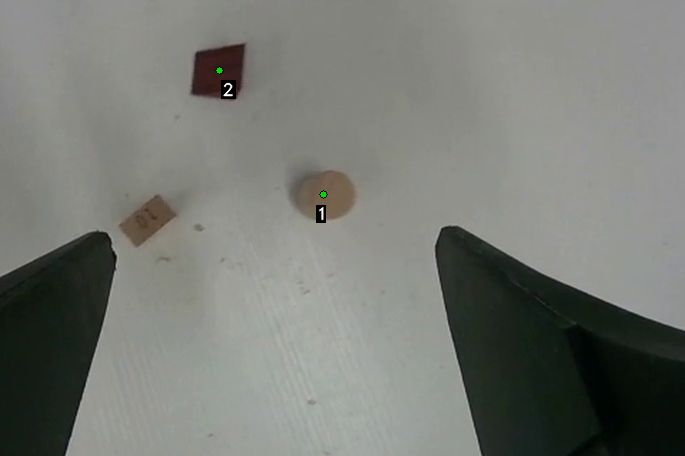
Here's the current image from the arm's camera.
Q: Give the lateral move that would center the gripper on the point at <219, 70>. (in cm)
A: left by 4.0 cm
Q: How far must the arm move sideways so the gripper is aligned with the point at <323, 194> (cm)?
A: right by 2.3 cm
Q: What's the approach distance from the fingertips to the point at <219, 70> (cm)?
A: 18.9 cm
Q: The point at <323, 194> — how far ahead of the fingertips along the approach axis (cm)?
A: 12.4 cm
